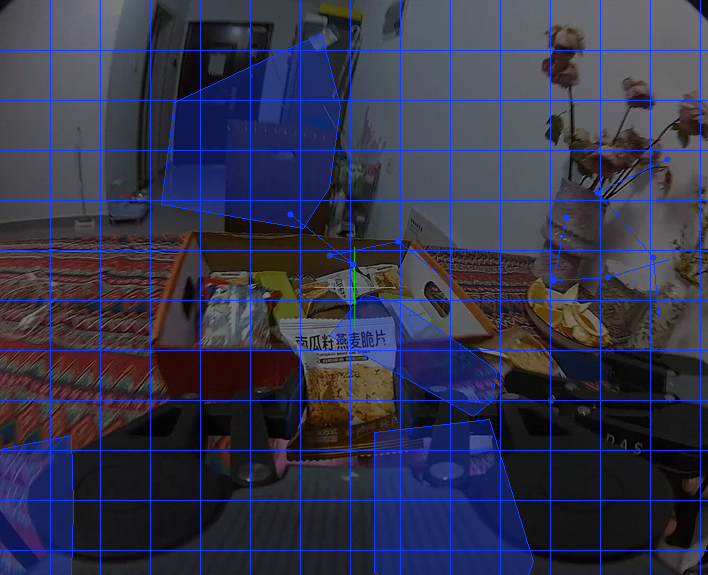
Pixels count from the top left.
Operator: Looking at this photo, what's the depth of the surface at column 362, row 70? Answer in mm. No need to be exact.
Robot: 2218 millimeters.
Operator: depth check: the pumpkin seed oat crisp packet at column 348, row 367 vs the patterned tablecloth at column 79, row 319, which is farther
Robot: The patterned tablecloth.
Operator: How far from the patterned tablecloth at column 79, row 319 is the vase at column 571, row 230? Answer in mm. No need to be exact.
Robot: 846 millimeters.
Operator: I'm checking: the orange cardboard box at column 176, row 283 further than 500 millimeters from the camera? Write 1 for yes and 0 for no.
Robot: 0
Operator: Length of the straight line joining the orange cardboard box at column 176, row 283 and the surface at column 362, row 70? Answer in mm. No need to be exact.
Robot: 2639 millimeters.
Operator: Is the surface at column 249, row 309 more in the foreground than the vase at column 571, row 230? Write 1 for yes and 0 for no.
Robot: 1
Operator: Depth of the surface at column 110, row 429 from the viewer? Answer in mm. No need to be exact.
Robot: 208 millimeters.
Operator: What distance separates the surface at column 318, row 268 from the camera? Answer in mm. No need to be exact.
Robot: 473 millimeters.
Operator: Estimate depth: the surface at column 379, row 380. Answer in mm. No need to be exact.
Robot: 146 millimeters.
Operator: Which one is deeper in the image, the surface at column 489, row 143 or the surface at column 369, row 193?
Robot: The surface at column 369, row 193.
